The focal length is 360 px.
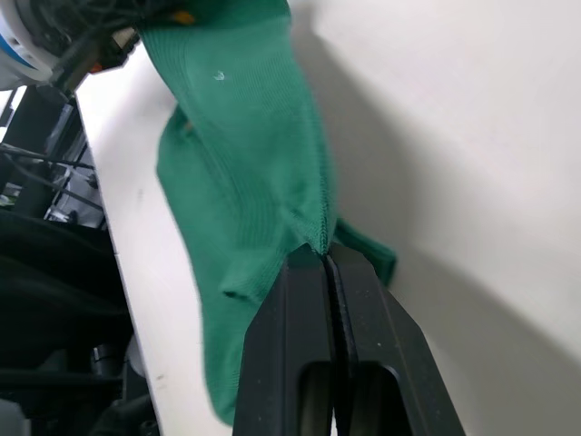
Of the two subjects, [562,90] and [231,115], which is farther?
[231,115]

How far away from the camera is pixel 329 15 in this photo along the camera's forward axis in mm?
170

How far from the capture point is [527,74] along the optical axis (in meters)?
0.104

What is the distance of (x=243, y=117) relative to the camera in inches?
6.15

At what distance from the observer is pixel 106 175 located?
30.8cm

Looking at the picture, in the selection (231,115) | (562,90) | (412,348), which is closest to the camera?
(412,348)

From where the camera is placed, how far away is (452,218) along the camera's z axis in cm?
10.9

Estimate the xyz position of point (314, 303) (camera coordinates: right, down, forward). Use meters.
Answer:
(0.005, 0.016, 0.066)

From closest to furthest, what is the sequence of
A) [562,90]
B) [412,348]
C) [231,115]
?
1. [412,348]
2. [562,90]
3. [231,115]

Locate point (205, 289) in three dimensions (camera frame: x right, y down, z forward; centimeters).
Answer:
(-3.8, 3.3, 16.1)

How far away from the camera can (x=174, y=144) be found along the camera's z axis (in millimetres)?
215

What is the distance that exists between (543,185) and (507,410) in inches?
2.38

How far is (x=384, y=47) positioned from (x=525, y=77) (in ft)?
0.187

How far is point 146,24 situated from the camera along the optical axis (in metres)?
0.188

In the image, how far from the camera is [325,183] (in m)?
0.115

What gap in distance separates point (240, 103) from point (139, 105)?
0.585 feet

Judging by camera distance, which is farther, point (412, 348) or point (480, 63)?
point (480, 63)

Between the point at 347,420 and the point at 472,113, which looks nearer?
the point at 347,420

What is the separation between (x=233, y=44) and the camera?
0.584 ft

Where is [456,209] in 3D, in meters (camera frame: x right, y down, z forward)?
(0.051, -0.002, 0.109)

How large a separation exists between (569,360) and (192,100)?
17.6 cm

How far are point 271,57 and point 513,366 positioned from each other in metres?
0.148

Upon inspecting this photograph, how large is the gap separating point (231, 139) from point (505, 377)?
13.2 centimetres
